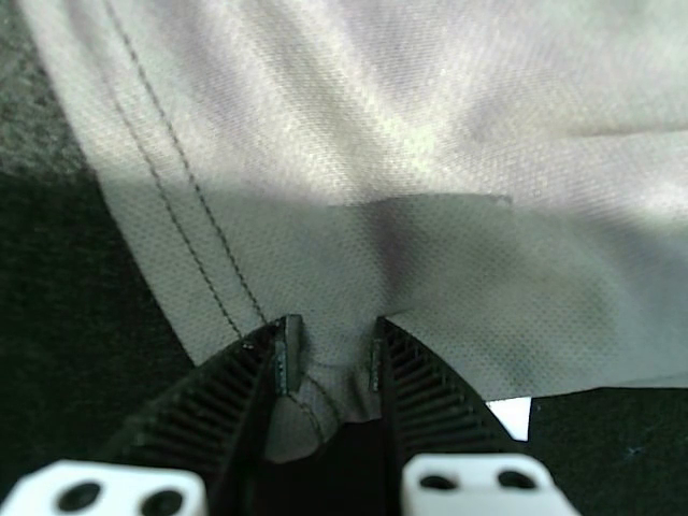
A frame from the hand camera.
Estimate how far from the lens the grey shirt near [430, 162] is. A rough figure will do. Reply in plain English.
About 13 centimetres.

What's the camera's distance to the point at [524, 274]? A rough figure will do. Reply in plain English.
The depth is 13 centimetres.

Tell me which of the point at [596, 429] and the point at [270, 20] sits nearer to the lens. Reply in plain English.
Closer: the point at [270, 20]

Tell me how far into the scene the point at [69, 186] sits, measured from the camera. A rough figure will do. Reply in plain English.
13 centimetres, roughly.

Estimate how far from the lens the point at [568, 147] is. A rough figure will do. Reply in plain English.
Close to 13 centimetres.

